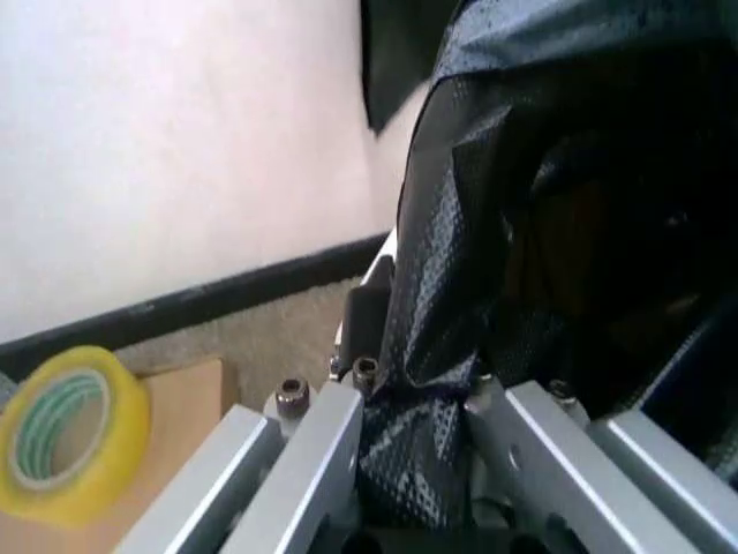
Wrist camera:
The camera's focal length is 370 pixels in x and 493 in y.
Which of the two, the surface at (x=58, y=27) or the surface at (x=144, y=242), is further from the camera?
the surface at (x=144, y=242)
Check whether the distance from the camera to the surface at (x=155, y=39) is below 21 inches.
yes
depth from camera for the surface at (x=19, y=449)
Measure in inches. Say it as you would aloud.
thirteen inches
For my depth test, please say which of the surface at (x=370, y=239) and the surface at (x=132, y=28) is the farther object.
the surface at (x=370, y=239)
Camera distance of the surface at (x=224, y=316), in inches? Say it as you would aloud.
twenty inches
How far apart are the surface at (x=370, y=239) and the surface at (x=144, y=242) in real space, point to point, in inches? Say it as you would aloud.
ten inches
